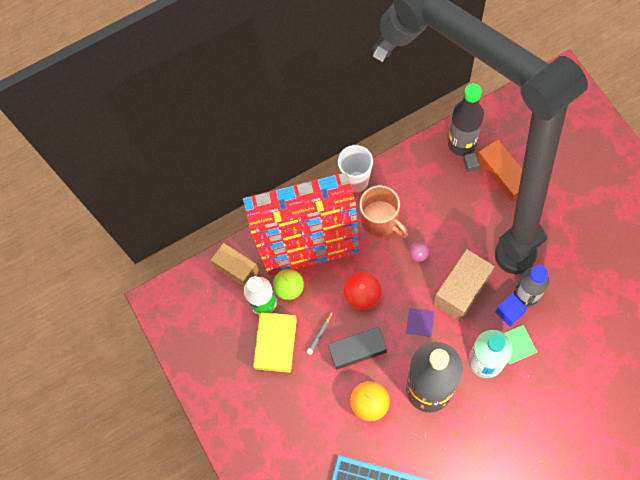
what depth is the point at x=457, y=77 at
No need to be exact. ~2.6 m
Which lies at the greater depth: the block @ x=471, y=162 or the box @ x=304, y=223? The block
How far is the point at x=78, y=158 away from the block @ x=471, y=162? No need to be exact. ~0.8 m
Give the depth of the point at x=201, y=243 relative to the camera. No need to be exact. ~2.5 m
